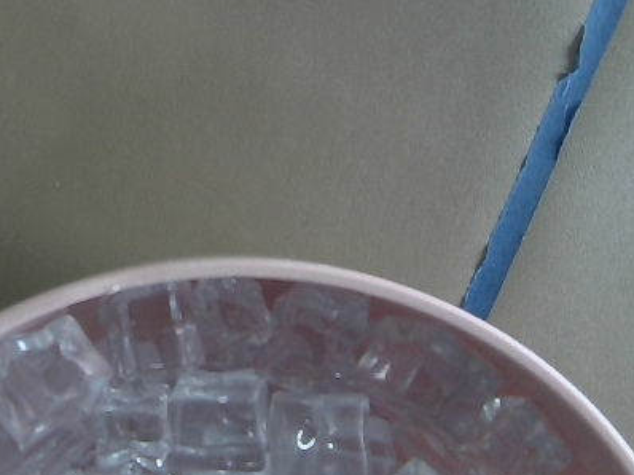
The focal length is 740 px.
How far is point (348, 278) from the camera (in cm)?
14.4
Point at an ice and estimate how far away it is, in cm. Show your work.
Pixel: (214, 408)
Endpoints: (217, 373), (217, 469)
Apparent size = 469 - 373 = 96 px
Real size ≈ 2.3 cm
Distance = focal length · real size / apparent size = 740 · 2.3 / 96 = 17.7 cm
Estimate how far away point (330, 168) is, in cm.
24.0
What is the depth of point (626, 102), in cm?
24.0
